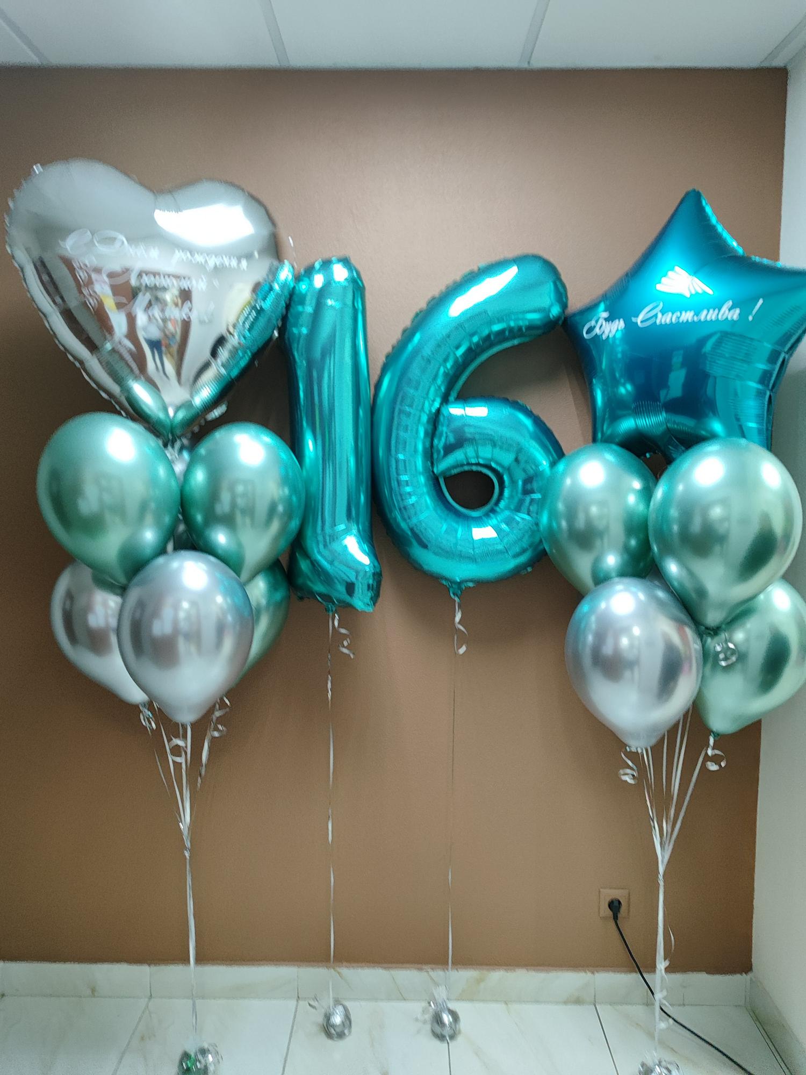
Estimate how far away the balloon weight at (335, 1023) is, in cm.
187.2
